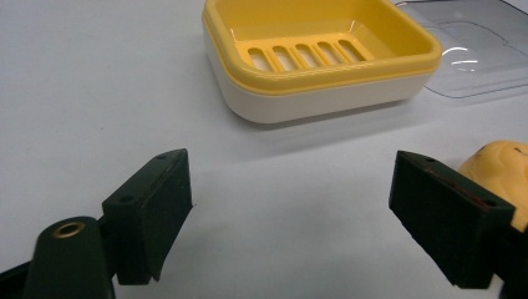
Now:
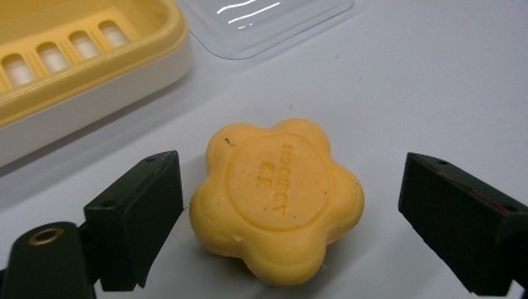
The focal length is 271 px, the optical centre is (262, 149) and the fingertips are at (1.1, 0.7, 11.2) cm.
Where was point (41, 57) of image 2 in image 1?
[298, 54]
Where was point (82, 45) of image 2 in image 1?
[325, 53]
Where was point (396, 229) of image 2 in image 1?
out of view
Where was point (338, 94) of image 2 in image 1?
out of view
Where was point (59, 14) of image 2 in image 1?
[314, 26]
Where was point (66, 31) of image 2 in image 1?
[315, 40]
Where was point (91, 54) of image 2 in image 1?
[333, 61]
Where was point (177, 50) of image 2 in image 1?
[427, 74]
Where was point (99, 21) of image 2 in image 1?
[338, 39]
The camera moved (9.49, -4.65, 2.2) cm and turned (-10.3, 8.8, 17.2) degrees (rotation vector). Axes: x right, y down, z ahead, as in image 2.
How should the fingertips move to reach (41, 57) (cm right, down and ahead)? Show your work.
In image 1: (298, 54)
Lens distortion: small
With the camera's turn undone = (298, 54) rotated by (10.3, -8.8, -17.2) degrees = (218, -5)
Disparity in x = 218 − 41 = 177 px
Pixels from centre = 218 − 262 = -44 px
Depth = (focal length × move right − pixels from centre × move ahead) ÷ disparity = (271 × 9.49 − (-44) × 2.2) ÷ 177 = (2571.79 − (-96.8)) ÷ 177 = 2668.59 ÷ 177 = 15.1 cm
Right of the camera ≈ -12.5 cm
Down from the camera ≈ -5.1 cm
Offset = (right, down, depth) − fingertips = (-12.5, -5.1, 15.1) − (1.1, 0.7, 11.2) = (-13.6, -5.8, 3.9) cm
Between the fingers? no
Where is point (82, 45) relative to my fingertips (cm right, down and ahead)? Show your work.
In image 1: (325, 53)
Lens distortion: small
With the camera's turn undone = (325, 53) rotated by (10.3, -8.8, -17.2) degrees = (246, -13)
Disparity in x = 246 − 82 = 164 px
Pixels from centre = 246 − 262 = -16 px
Depth = (focal length × move right − pixels from centre × move ahead) ÷ disparity = (271 × 9.49 − (-16) × 2.2) ÷ 164 = (2571.79 − (-35.2)) ÷ 164 = 2606.99 ÷ 164 = 15.9 cm
Right of the camera ≈ -10.7 cm
Down from the camera ≈ -6.2 cm
Offset = (right, down, depth) − fingertips = (-10.7, -6.2, 15.9) − (1.1, 0.7, 11.2) = (-11.8, -6.9, 4.7) cm
Between the fingers? no
